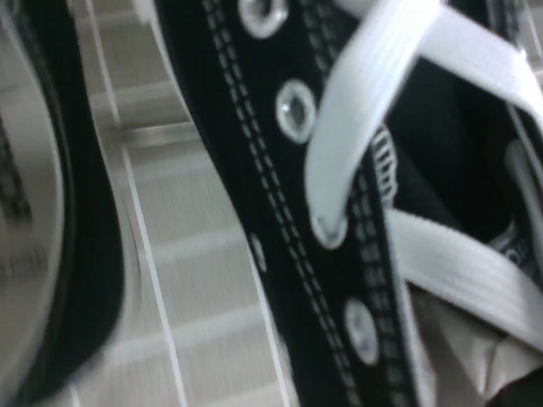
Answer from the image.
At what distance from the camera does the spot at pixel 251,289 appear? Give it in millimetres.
267 millimetres
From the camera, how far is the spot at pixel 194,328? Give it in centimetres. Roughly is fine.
26 centimetres
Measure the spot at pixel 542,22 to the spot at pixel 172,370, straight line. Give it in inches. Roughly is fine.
12 inches
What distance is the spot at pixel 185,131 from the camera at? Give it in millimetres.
272 millimetres
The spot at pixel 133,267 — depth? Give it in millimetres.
262 millimetres
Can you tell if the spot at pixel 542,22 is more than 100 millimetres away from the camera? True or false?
true
